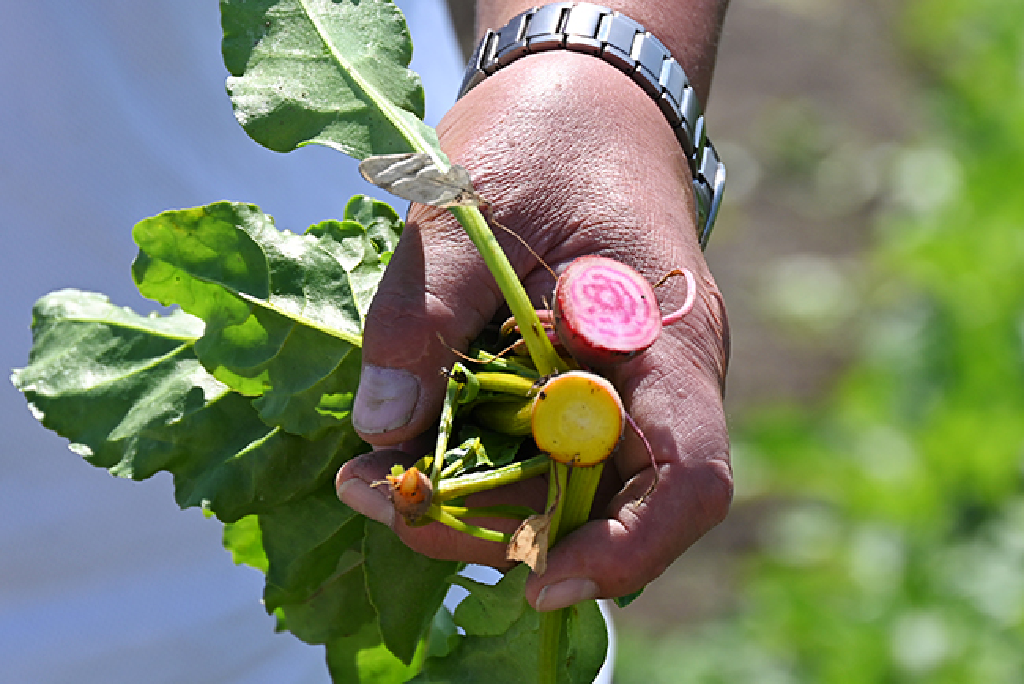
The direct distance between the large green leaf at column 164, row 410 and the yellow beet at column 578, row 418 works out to 14 cm.
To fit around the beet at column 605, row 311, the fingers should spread 3 cm.
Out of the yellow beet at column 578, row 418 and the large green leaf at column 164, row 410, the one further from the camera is the large green leaf.
